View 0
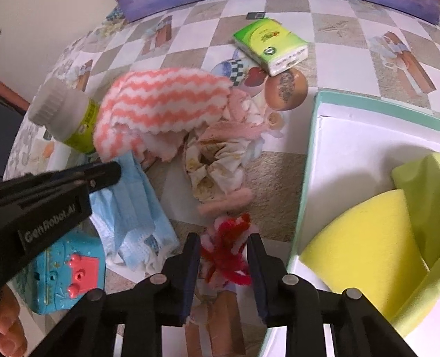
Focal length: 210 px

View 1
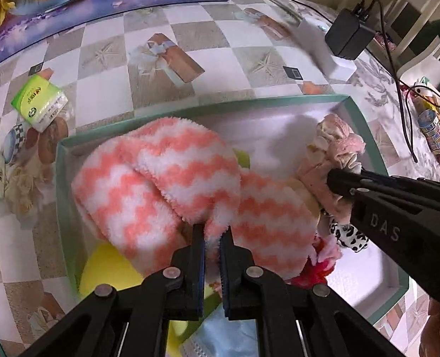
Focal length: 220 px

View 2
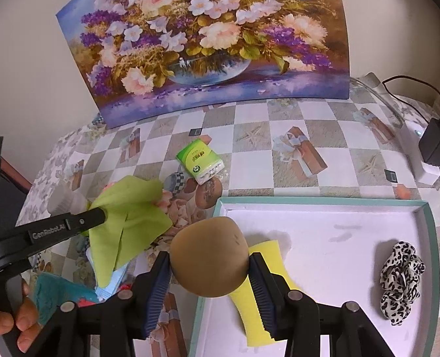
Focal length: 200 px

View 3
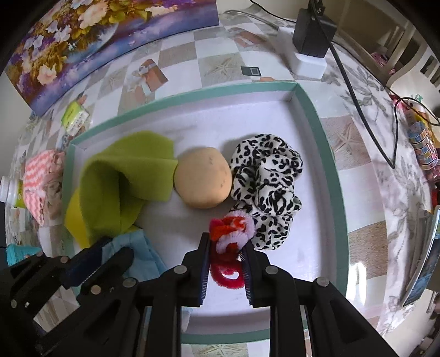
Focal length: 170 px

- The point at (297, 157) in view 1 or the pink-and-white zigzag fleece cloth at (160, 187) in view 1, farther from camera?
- The point at (297, 157) in view 1.
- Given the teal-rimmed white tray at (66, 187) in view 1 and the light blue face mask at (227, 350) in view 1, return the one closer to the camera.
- The light blue face mask.
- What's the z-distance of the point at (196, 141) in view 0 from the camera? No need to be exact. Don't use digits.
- Fifteen centimetres.
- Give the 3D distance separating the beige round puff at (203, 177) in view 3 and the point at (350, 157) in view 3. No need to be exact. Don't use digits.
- Sixteen centimetres.
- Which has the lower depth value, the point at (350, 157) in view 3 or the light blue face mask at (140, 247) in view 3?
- The light blue face mask at (140, 247) in view 3.
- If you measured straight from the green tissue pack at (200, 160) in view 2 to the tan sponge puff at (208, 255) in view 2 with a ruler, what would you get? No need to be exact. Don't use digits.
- Twenty centimetres.
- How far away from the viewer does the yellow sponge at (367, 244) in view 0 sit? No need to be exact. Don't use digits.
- Nine centimetres.
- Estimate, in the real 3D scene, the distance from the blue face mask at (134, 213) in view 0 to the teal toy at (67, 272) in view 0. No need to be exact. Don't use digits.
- Eight centimetres.
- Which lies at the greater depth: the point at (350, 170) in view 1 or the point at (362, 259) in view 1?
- The point at (362, 259) in view 1.
